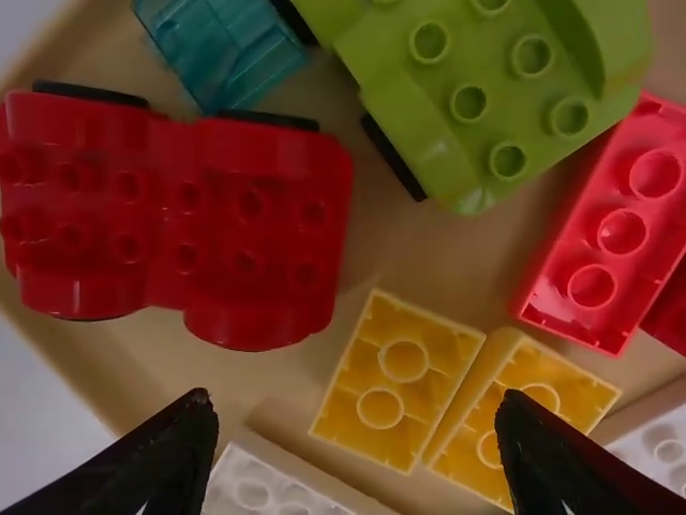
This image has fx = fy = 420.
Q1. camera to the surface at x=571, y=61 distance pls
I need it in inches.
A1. 3.7

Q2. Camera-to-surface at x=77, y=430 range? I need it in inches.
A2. 6.2

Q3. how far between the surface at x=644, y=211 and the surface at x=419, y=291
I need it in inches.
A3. 2.6

